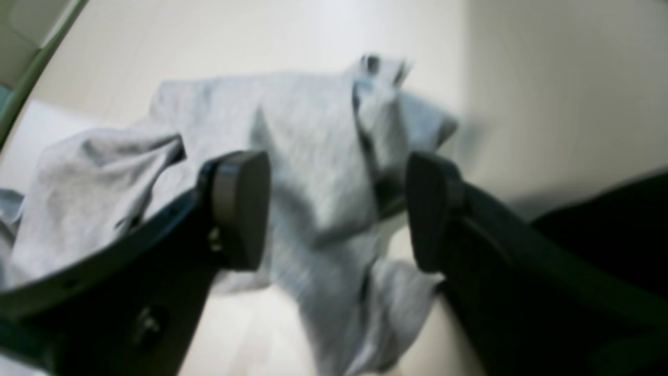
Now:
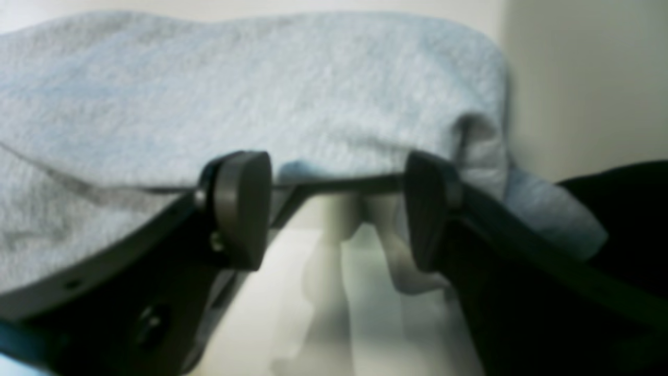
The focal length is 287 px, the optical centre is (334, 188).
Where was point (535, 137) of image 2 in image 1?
[506, 165]
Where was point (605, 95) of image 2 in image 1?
[575, 110]
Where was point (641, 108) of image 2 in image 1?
[623, 115]
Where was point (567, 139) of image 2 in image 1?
[541, 162]
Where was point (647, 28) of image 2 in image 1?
[610, 37]
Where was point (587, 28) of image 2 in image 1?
[541, 54]
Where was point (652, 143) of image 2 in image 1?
[648, 147]
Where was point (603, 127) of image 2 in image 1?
[580, 142]
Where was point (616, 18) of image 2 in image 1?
[571, 37]
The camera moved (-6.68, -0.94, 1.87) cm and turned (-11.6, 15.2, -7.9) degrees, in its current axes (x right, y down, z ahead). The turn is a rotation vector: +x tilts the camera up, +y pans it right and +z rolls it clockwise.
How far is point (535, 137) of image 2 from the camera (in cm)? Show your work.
In image 1: (506, 165)
Lens distortion: small
Corrected for the turn = (506, 165) rotated by (11.6, -15.2, 7.9) degrees = (423, 128)
Disparity in x = 423 - 535 = -112 px
Pixels from centre = 423 - 334 = 89 px
Depth = (focal length × move right - pixels from centre × move ahead) / disparity = (287 × (-6.68) - 89 × 1.87) / (-112) = (-1917.16 - 166.43) / (-112) = -2083.59 / (-112) = 18.6 cm
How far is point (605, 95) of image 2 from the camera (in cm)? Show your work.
In image 1: (575, 110)
Lens distortion: small
Corrected for the turn = (575, 110) rotated by (11.6, -15.2, 7.9) degrees = (487, 89)
Disparity in x = 487 - 605 = -118 px
Pixels from centre = 487 - 334 = 153 px
Depth = (focal length × move right - pixels from centre × move ahead) / disparity = (287 × (-6.68) - 153 × 1.87) / (-118) = (-1917.16 - 286.11) / (-118) = -2203.27 / (-118) = 18.7 cm
